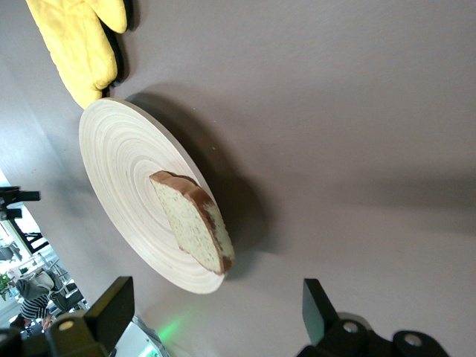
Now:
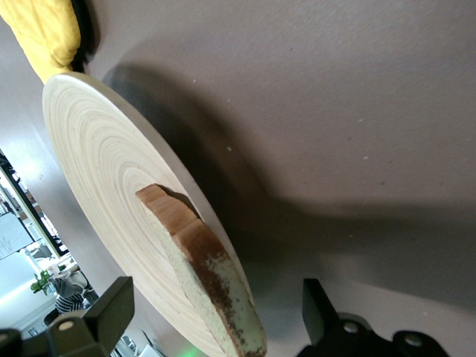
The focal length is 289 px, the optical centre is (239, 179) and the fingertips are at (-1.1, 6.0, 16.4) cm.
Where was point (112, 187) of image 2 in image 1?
[124, 175]
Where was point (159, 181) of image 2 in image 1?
[165, 168]
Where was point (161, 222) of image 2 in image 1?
[175, 189]
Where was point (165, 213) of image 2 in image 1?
[177, 184]
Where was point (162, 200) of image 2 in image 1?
[171, 179]
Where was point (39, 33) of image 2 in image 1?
[87, 70]
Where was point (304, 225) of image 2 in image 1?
[255, 192]
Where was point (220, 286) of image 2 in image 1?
[210, 218]
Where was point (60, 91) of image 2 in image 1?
[101, 108]
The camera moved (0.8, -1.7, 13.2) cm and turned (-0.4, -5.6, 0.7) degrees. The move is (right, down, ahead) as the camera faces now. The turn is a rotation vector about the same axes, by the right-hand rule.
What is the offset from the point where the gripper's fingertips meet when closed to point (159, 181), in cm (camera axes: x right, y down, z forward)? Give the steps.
Same point in image 1: (165, 168)
Lens distortion: small
With the camera's turn undone = (165, 168) rotated by (0.4, 5.6, -0.7) degrees = (194, 167)
Shift in x = 194 - 159 = 35 px
Pixels from centre = 194 - 239 = -45 px
Depth = (focal length * move right - pixels from centre * move ahead) / shift = (289 * 0.8 - (-45) * 13.2) / 35 = (231.2 - (-594)) / 35 = 825.2 / 35 = 23.6 cm
Right of the camera = (x - centre x) * depth / focal length = (159 - 239) * 23.6 / 289 = -6.5 cm
Down from the camera = (y - centre y) * depth / focal length = (181 - 179) * 23.6 / 289 = 0.2 cm
From the fingertips = (right, down, depth) - fingertips = (-6.5, 0.2, 23.6) - (-1.1, 6.0, 16.4) = (-5.4, -5.8, 7.2) cm
If I closed now, would that point be between the fingertips? no
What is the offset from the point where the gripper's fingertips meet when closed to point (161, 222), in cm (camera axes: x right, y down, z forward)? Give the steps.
Same point in image 1: (175, 189)
Lens distortion: small
With the camera's turn undone = (175, 189) rotated by (0.4, 5.6, -0.7) degrees = (204, 187)
Shift in x = 204 - 161 = 43 px
Pixels from centre = 204 - 239 = -35 px
Depth = (focal length * move right - pixels from centre * move ahead) / shift = (289 * 0.8 - (-35) * 13.2) / 43 = (231.2 - (-462)) / 43 = 693.2 / 43 = 16.1 cm
Right of the camera = (x - centre x) * depth / focal length = (161 - 239) * 16.1 / 289 = -4.3 cm
Down from the camera = (y - centre y) * depth / focal length = (222 - 179) * 16.1 / 289 = 2.4 cm
From the fingertips = (right, down, depth) - fingertips = (-4.3, 2.4, 16.1) - (-1.1, 6.0, 16.4) = (-3.2, -3.6, -0.3) cm
If I closed now, would that point be between the fingertips? no
